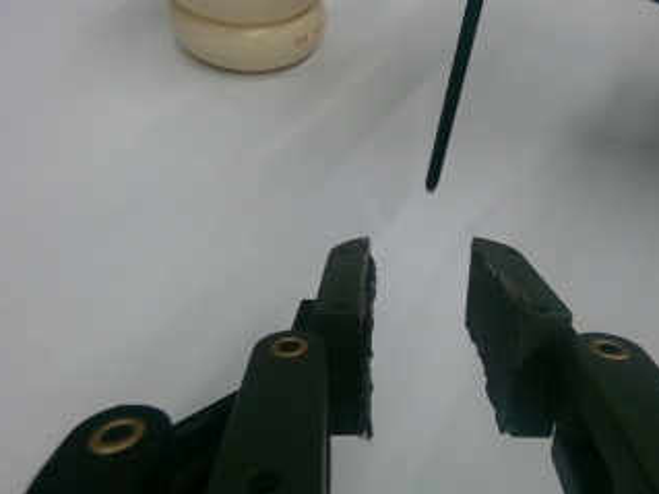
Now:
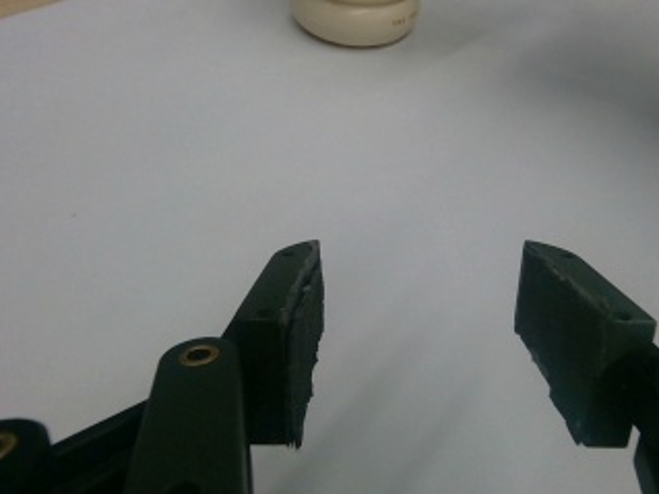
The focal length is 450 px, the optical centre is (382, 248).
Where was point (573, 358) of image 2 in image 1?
on the gripper
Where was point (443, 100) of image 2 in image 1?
[361, 128]
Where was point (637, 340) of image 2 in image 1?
on the gripper
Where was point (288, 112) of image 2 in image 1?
[179, 166]
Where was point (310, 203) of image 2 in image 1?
[210, 285]
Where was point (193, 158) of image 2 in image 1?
[63, 243]
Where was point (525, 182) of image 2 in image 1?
[458, 223]
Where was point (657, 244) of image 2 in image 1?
[603, 281]
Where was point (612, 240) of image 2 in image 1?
[555, 283]
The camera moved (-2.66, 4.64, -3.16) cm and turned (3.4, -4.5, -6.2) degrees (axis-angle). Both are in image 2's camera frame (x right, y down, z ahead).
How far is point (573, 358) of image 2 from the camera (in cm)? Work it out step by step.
Same point in image 1: it moves with the camera, so can't triangulate
Estimated depth ~ 7.8 cm
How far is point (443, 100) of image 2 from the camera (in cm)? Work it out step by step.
Same point in image 1: (361, 128)
Lens distortion: small
Corrected for the turn = (361, 128) rotated by (-3.4, 4.5, 6.2) degrees = (408, 156)
Shift in y = 156 - 100 = 56 px
Pixels from centre = 156 - 248 = -92 px
Depth = (focal length * move down - pixels from centre * move ahead) / shift = (450 * 4.64 - (-92) * (-3.16)) / 56 = (2088 - 290.72) / 56 = 1797.28 / 56 = 32.1 cm
